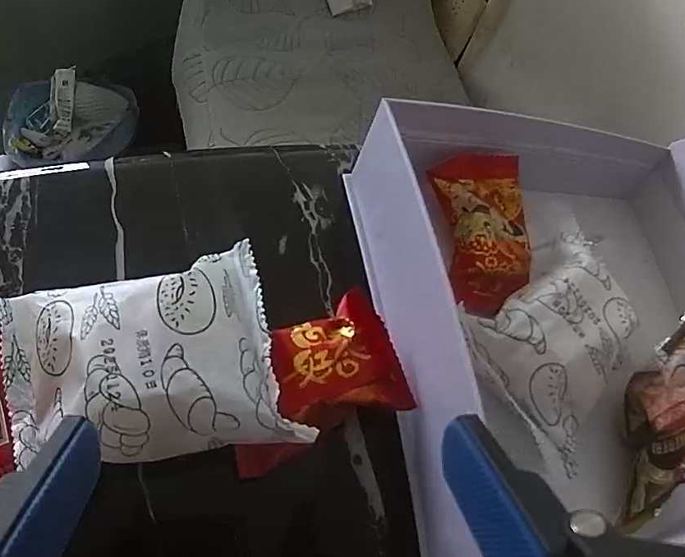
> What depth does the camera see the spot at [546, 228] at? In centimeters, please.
28 centimeters.
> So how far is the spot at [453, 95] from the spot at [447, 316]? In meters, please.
0.74 meters.
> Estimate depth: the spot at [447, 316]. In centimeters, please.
17 centimeters.
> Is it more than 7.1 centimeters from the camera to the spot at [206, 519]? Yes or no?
Yes.
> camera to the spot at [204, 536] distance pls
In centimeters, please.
16 centimeters.
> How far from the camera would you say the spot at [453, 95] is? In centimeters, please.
81 centimeters.
